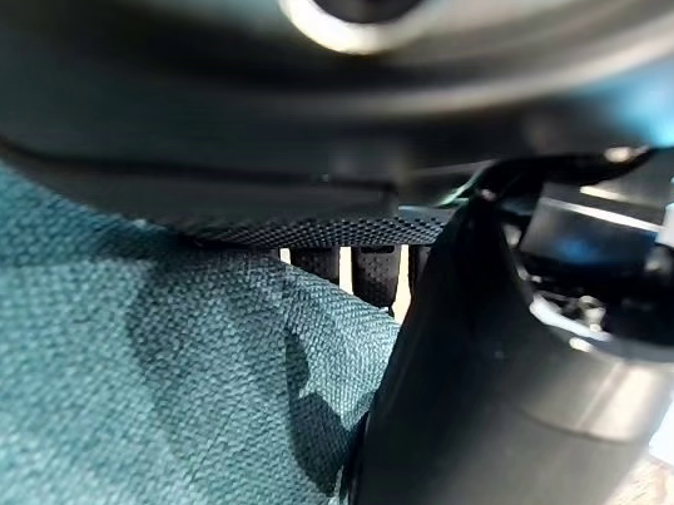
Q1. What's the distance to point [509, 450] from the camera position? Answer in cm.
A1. Its depth is about 6.3cm.

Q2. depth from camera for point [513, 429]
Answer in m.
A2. Depth: 0.061m.

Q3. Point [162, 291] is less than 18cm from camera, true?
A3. Yes

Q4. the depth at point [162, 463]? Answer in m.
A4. 0.076m.

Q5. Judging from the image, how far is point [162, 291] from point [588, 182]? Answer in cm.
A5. Somewhere around 8.5cm.

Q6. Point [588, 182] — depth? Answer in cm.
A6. It's about 6.0cm away.

